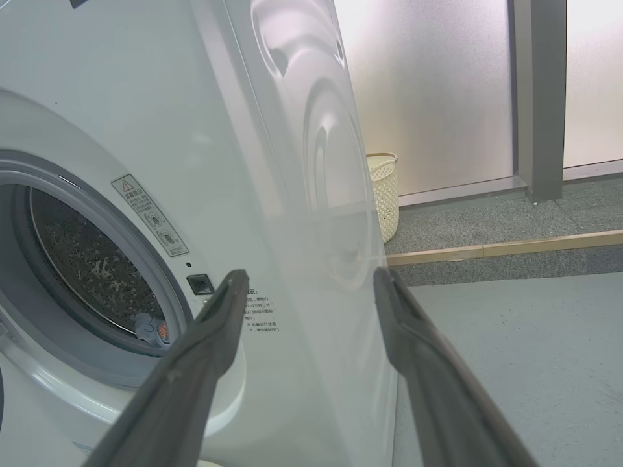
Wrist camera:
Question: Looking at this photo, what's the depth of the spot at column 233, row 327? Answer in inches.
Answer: About 3.5in from the camera.

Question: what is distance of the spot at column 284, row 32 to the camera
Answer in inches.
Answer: Its depth is about 11.1in.

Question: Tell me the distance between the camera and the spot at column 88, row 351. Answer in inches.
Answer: It's about 18.6in away.

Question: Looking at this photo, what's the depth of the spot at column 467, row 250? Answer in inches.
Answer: Estimated at 34.3in.

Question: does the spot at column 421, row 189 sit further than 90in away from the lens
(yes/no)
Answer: no

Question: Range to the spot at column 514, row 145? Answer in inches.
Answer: 40.2in.

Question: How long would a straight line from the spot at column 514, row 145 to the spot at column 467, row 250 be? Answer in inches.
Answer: I get 16.9in.

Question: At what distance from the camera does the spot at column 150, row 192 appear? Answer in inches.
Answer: Approximately 9.7in.

